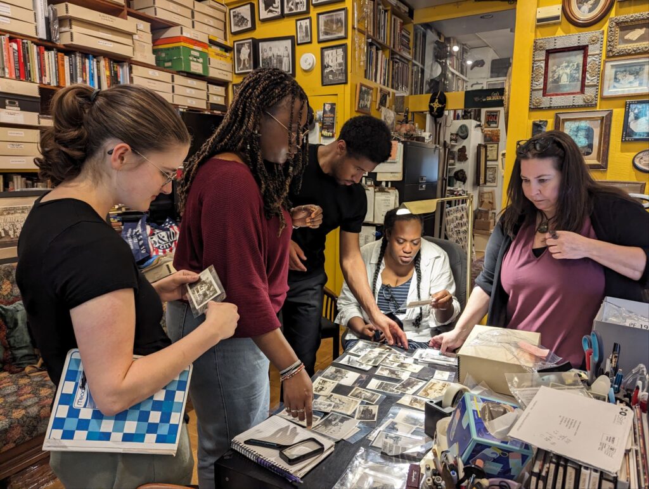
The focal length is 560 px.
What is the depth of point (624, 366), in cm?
131.8
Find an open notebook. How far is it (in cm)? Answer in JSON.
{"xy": [282, 437], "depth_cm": 142.0}
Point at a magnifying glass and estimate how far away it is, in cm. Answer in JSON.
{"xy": [292, 449], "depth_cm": 136.5}
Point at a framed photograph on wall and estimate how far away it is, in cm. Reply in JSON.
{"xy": [566, 71], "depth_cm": 297.2}
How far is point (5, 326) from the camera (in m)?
2.710
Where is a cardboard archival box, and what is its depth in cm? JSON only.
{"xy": [492, 359], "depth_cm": 146.8}
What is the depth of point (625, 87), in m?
2.814
